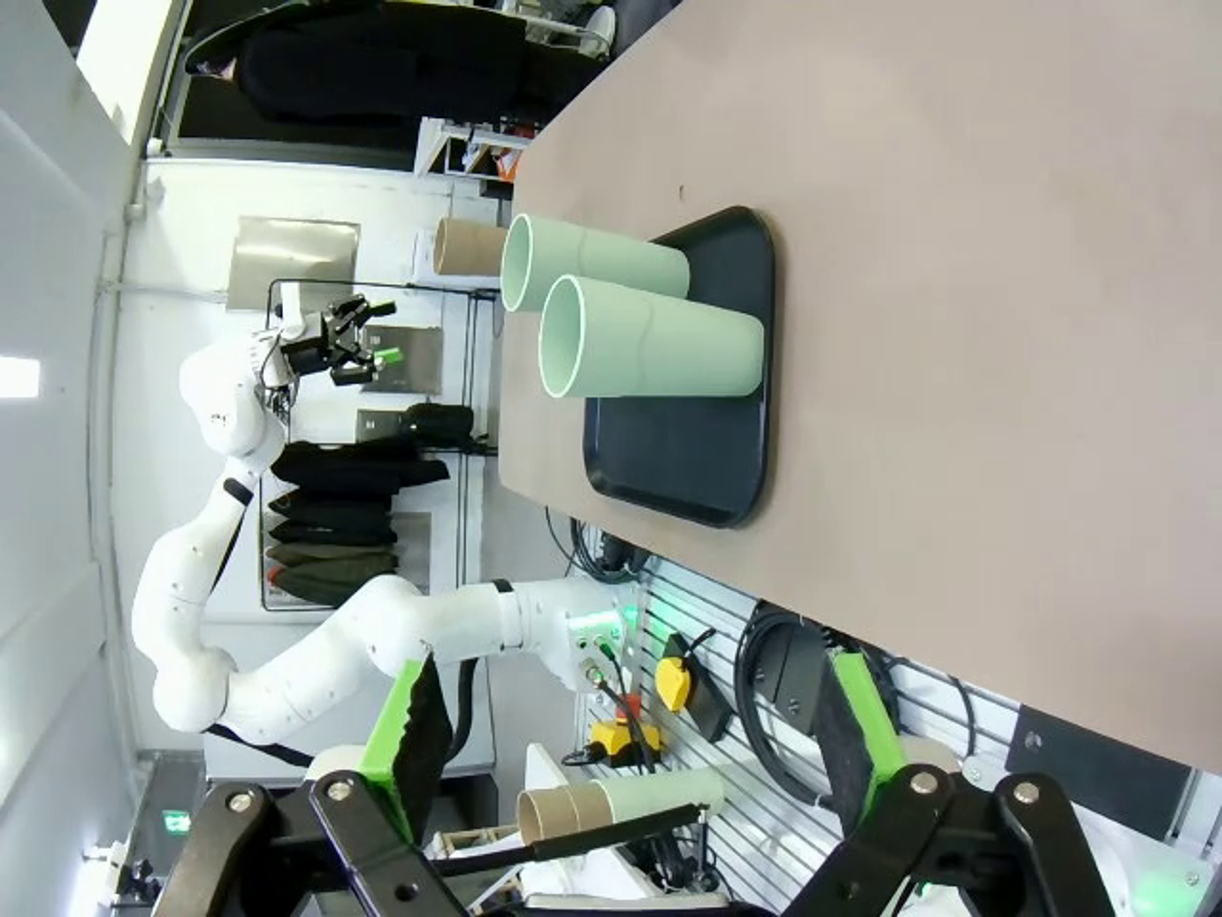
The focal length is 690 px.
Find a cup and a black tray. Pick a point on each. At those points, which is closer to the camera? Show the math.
Cup: at (545, 249), depth ≈ 54.4 cm
Black tray: at (680, 457), depth ≈ 63.6 cm
Compare the depths: 54.4 < 63.6
Closer: cup
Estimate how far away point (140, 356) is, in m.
3.460
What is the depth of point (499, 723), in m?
4.354
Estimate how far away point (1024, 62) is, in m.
0.290
